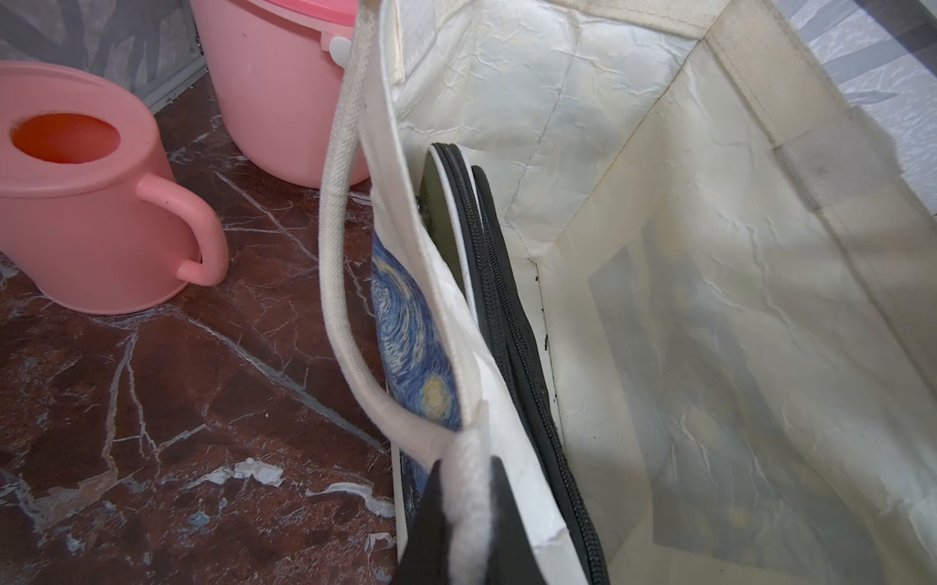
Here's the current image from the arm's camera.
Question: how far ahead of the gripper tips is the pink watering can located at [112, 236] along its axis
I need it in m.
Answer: 0.126

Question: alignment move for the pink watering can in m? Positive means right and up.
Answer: (-0.212, 0.027)

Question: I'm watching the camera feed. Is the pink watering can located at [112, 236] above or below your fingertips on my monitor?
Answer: above

